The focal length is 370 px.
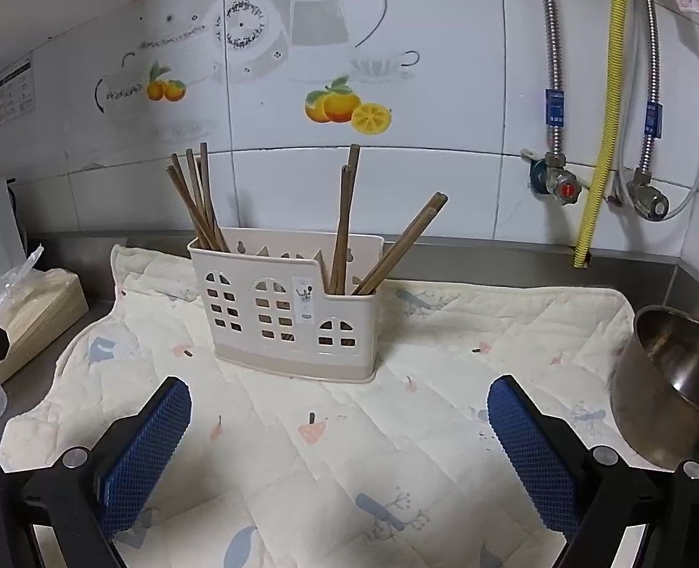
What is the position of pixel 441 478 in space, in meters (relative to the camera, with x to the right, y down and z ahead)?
(0.078, 0.163, 0.274)

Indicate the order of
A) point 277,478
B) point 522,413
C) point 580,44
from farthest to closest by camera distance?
point 580,44, point 277,478, point 522,413

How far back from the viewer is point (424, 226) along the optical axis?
261 mm

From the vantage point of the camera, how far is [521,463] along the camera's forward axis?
0.087 m

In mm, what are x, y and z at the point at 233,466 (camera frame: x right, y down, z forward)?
(-100, 160, 285)

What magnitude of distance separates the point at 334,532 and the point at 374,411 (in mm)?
134

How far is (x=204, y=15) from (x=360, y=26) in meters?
0.197

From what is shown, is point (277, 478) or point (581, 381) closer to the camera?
point (277, 478)

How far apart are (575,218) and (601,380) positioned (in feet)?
0.670

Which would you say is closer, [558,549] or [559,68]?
[558,549]

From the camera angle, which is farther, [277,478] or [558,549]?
[277,478]

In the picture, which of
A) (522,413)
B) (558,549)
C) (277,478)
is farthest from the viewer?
(277,478)

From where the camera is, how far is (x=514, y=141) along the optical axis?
1.237 feet

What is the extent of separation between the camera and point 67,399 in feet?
1.060

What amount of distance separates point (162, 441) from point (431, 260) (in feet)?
1.262

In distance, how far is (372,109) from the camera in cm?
38.6

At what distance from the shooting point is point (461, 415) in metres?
0.336

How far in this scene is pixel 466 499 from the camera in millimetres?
252

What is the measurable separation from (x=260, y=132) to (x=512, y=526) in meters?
0.481

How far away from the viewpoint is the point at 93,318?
0.494 meters

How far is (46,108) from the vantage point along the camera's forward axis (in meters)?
0.416

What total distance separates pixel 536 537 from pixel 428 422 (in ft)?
0.507

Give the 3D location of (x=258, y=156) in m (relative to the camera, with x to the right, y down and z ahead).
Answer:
(-0.111, -0.158, 0.429)
